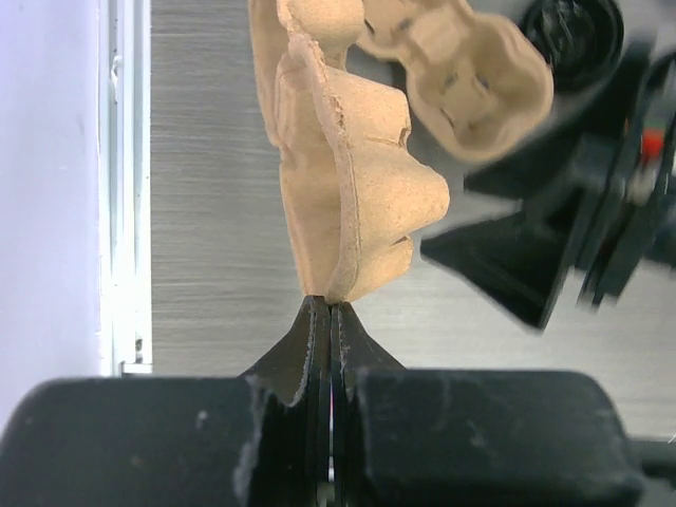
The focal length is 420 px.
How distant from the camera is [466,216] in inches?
14.99

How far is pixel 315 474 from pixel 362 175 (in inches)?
3.13

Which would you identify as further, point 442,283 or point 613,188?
point 442,283

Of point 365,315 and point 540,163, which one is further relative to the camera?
point 365,315

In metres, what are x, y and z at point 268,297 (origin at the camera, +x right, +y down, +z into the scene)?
(-0.065, 0.039, 0.386)

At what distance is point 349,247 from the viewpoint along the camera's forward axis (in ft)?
0.387

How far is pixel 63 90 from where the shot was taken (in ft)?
1.170

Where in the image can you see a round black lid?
(576,37)

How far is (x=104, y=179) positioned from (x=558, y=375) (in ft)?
1.510

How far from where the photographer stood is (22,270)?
323 mm

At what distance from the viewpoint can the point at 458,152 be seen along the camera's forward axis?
1.096 feet

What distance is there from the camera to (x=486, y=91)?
1.214ft

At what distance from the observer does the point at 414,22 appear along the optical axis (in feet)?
1.089

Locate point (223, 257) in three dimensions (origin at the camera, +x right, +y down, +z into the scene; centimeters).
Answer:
(-10.7, 0.1, 38.3)

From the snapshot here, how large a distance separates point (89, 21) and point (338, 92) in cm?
37.6

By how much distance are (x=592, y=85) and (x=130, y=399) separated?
42.9 cm

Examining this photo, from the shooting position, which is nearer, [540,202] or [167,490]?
[167,490]

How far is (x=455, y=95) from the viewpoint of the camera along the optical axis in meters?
0.372
